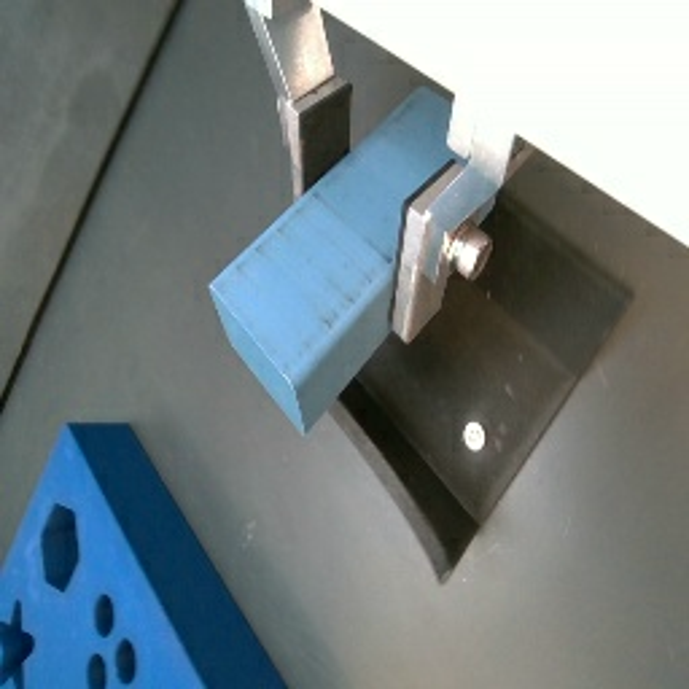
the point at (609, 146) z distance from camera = 63 mm
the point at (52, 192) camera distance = 365 mm
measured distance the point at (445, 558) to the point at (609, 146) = 117 mm
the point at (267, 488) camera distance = 270 mm
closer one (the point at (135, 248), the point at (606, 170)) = The point at (606, 170)
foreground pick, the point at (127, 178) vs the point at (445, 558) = The point at (445, 558)
